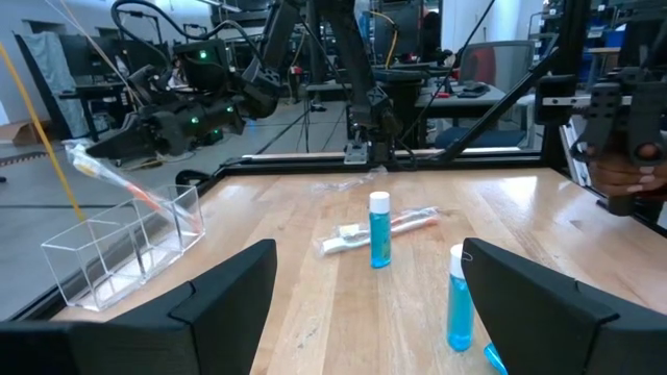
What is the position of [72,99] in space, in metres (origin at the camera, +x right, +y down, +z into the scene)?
(-2.913, -1.011, 3.682)

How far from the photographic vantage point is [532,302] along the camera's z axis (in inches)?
2.86

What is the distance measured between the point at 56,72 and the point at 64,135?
1.102m

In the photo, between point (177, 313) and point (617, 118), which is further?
point (617, 118)

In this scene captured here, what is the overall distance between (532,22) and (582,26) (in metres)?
4.446

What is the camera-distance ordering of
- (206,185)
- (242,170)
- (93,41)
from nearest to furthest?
1. (206,185)
2. (242,170)
3. (93,41)

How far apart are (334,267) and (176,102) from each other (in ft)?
1.031

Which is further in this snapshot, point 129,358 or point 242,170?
point 242,170

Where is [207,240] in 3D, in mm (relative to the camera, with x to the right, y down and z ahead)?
(-191, 73, 501)

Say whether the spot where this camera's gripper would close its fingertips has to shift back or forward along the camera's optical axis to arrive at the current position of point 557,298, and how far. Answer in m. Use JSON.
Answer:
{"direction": "back", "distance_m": 0.044}

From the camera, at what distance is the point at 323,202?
1.983 feet

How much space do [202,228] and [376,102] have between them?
0.409 m

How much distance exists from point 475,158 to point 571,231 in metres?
0.309

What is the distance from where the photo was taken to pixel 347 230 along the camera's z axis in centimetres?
49.3

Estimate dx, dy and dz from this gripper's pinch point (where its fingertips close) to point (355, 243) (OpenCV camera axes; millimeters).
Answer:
(16, 52, 349)

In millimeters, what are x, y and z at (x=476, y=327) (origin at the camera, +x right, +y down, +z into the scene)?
(129, 125, 307)

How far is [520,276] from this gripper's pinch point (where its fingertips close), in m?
0.046

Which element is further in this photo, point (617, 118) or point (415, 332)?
point (617, 118)

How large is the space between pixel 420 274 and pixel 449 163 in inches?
15.94

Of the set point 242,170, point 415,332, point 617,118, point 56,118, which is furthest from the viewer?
point 56,118

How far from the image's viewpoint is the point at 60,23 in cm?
420.4

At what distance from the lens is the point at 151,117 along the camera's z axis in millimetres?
436

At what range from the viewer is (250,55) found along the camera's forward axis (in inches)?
21.63

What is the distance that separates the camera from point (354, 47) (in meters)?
0.632

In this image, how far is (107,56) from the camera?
3475mm

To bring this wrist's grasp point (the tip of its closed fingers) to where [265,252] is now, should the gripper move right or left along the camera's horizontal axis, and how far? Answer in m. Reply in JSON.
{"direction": "left", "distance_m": 0.030}

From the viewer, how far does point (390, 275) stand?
0.392 meters
